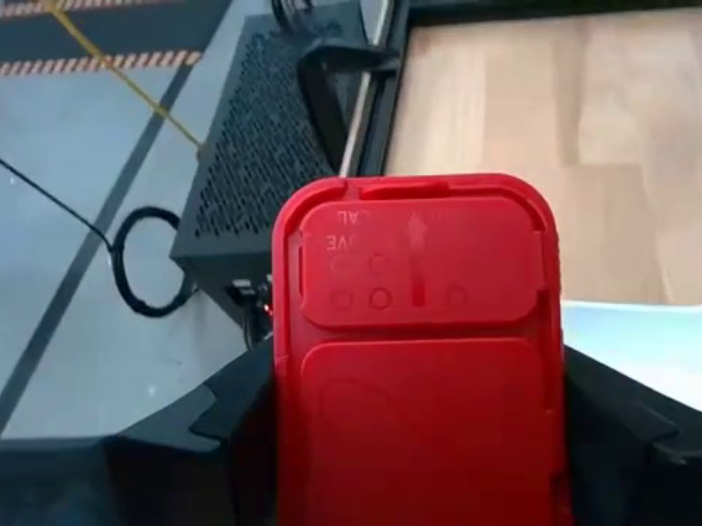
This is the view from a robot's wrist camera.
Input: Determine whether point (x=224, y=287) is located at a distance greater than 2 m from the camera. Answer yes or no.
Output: No
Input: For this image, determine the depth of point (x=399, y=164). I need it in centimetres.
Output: 32.0 cm
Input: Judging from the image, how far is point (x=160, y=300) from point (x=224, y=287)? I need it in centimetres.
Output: 62.6 cm
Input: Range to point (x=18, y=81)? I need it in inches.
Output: 85.5 in
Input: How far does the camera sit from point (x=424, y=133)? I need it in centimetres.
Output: 33.1 cm
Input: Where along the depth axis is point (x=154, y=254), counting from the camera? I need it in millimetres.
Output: 1377 mm
